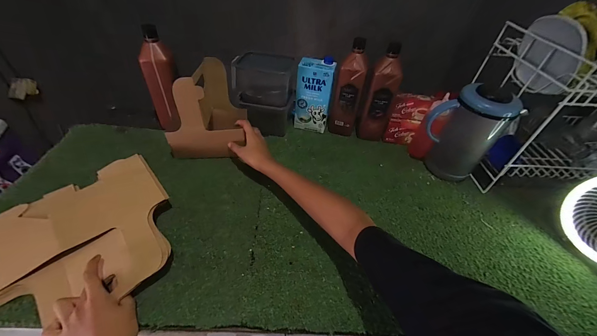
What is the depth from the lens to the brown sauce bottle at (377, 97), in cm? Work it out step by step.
Edges: (397, 41), (368, 140)
Real span across the view ≈ 28.1 cm
Apparent span = √((397 − 368)² + (140 − 41)²) = 103 px
Focal length ≈ 250 px
Depth = focal length × real span ÷ apparent span = 250 × 28.1 ÷ 103 = 68.2 cm
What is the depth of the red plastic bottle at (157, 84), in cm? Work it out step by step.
Edges: (142, 24), (178, 129)
Real span across the view ≈ 28.4 cm
Apparent span = √((178 − 142)² + (129 − 24)²) = 111 px
Depth = focal length × real span ÷ apparent span = 250 × 28.4 ÷ 111 = 64.0 cm
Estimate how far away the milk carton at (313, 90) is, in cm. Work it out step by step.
Edges: (326, 56), (313, 131)
Real span across the view ≈ 21.7 cm
Apparent span = √((326 − 313)² + (131 − 56)²) = 76 px
Depth = focal length × real span ÷ apparent span = 250 × 21.7 ÷ 76 = 71.4 cm
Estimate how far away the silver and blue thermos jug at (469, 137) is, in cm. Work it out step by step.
Edges: (503, 88), (428, 169)
Real span across the view ≈ 27.1 cm
Apparent span = √((503 − 428)² + (169 − 88)²) = 110 px
Depth = focal length × real span ÷ apparent span = 250 × 27.1 ÷ 110 = 61.6 cm
